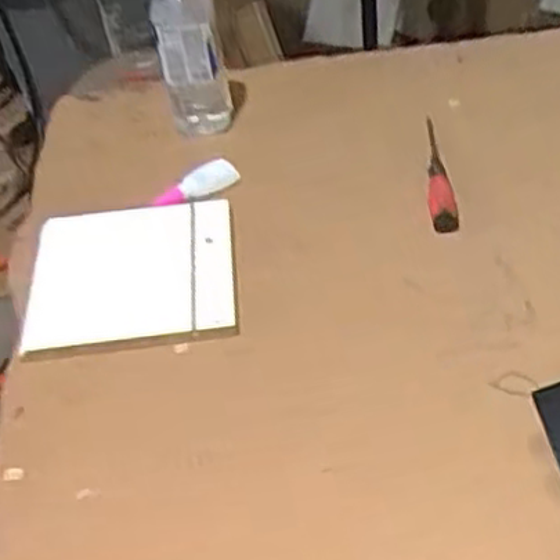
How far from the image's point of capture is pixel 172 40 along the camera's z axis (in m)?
0.998

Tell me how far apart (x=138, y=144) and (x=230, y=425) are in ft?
1.665

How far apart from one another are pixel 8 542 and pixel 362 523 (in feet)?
0.893

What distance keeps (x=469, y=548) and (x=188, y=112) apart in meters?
0.664

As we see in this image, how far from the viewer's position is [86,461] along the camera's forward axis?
0.739 m

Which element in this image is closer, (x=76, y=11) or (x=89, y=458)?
(x=89, y=458)

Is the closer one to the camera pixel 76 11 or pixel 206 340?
pixel 206 340

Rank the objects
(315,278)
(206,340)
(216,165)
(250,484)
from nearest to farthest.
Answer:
(250,484) < (206,340) < (315,278) < (216,165)

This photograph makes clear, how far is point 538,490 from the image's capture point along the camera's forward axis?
0.664 meters

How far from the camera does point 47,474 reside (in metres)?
0.727

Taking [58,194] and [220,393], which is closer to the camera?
[220,393]

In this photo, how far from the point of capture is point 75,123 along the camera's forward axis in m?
1.158

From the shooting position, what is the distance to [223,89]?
1.058m

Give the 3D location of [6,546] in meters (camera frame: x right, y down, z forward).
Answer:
(-0.209, 0.204, 0.691)

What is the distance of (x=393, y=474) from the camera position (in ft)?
2.327

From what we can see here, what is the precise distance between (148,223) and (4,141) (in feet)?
5.837

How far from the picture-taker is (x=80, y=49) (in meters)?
2.234

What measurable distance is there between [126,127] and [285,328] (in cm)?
43.8

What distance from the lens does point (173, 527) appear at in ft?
2.298

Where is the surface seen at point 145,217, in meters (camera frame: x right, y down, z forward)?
(-0.141, -0.066, 0.960)

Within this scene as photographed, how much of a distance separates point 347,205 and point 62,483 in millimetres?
436

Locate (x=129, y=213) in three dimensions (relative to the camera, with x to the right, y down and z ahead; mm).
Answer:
(-159, -70, 964)

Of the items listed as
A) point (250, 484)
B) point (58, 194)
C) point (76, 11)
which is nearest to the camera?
point (250, 484)
